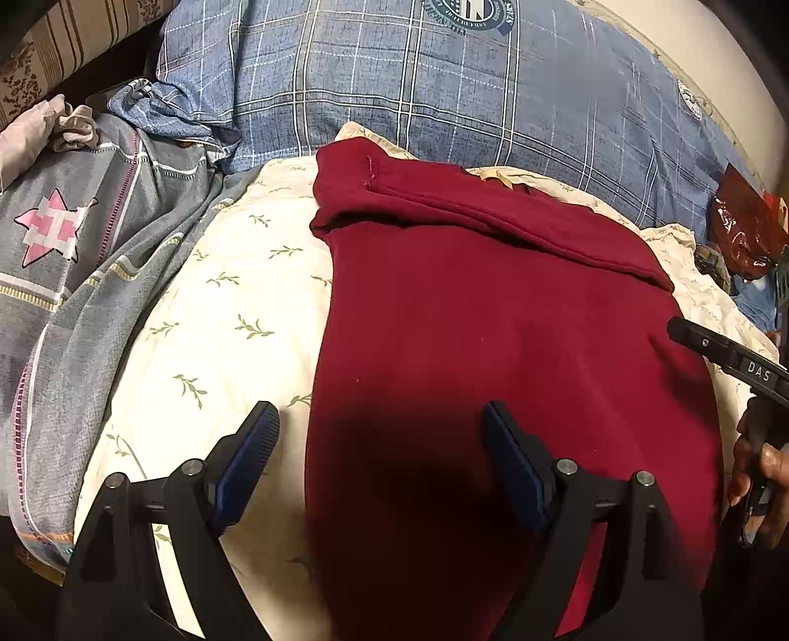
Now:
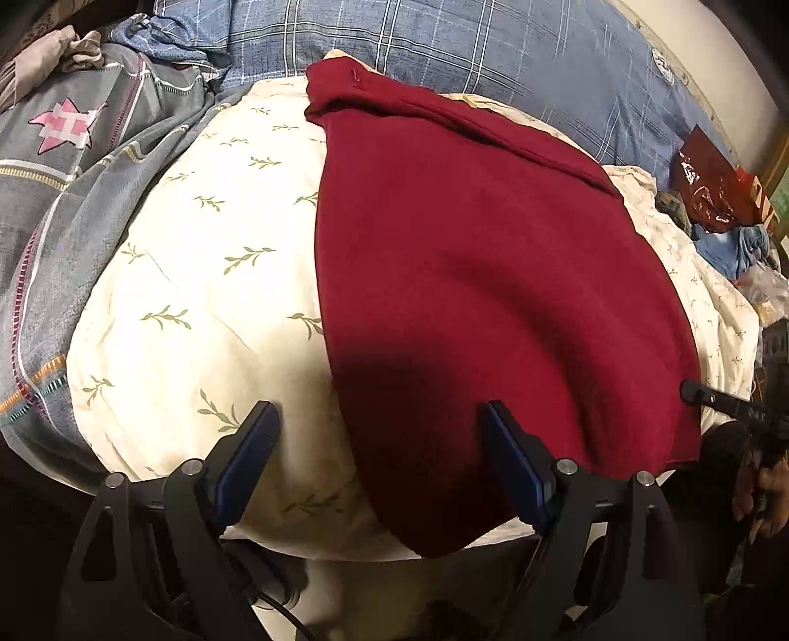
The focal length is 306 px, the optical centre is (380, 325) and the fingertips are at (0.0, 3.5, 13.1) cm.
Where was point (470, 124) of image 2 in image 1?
[507, 225]
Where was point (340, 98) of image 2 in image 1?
[350, 210]
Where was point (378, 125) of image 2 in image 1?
[397, 240]
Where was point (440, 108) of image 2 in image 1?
[473, 208]
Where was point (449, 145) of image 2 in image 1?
[482, 253]
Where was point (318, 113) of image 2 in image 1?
[325, 228]
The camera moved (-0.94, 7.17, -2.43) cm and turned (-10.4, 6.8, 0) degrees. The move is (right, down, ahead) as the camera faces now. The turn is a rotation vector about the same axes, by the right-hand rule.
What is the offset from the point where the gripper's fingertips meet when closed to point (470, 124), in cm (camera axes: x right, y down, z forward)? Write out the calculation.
In image 1: (507, 225)
Lens distortion: too large to triangulate
Depth ≈ 22.7 cm
Right of the camera ≈ 8.2 cm
Down from the camera ≈ -18.3 cm
Offset = (right, down, depth) - fingertips = (8.2, -18.3, 22.7) - (0.0, 3.5, 13.1) = (8.2, -21.8, 9.6) cm
Between the fingers? no
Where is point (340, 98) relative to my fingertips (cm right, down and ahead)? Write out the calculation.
In image 1: (350, 210)
Lens distortion: too large to triangulate
Depth ≈ 19.1 cm
Right of the camera ≈ -3.1 cm
Down from the camera ≈ -17.9 cm
Offset = (right, down, depth) - fingertips = (-3.1, -17.9, 19.1) - (0.0, 3.5, 13.1) = (-3.1, -21.4, 6.0) cm
Between the fingers? no
